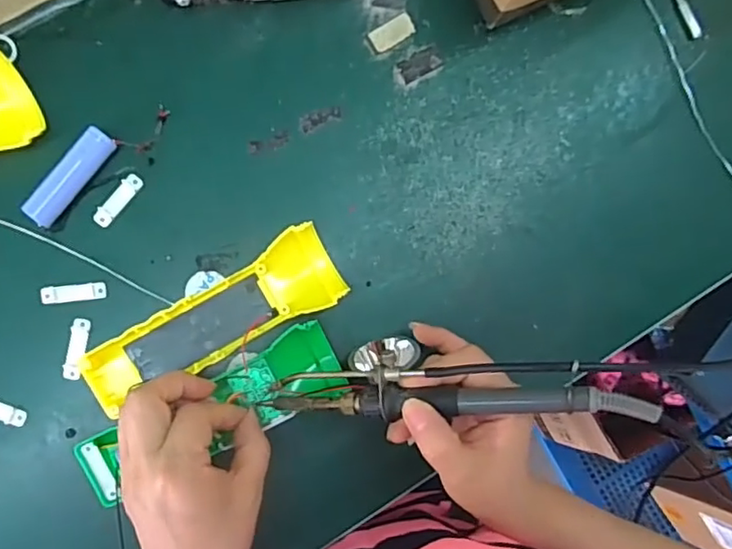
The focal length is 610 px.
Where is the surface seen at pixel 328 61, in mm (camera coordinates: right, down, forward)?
(-25, -137, 414)

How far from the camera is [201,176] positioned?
39.3cm

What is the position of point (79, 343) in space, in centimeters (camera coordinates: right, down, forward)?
(-17.6, 4.3, 36.9)

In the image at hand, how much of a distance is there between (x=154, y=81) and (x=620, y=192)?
32.1cm

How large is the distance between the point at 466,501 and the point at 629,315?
19.0cm

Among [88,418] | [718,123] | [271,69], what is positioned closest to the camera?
[88,418]

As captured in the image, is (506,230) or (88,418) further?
(506,230)

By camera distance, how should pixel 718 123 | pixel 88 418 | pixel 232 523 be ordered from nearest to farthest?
1. pixel 232 523
2. pixel 88 418
3. pixel 718 123

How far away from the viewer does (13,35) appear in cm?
38.2

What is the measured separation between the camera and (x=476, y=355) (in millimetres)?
326

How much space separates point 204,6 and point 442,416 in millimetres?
296

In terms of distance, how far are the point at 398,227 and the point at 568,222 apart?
12.0 cm

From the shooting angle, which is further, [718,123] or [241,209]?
[718,123]

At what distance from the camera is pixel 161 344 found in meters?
0.372

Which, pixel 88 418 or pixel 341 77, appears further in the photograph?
pixel 341 77

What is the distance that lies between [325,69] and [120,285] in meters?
0.191

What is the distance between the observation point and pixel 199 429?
0.306 m

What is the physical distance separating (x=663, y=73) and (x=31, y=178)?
42.8 cm

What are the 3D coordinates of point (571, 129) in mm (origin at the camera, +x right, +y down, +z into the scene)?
(141, -98, 437)

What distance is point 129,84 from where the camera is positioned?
392 millimetres

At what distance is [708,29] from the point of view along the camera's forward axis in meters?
0.455

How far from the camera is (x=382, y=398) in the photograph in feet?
1.062

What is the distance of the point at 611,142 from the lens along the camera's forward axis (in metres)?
0.443
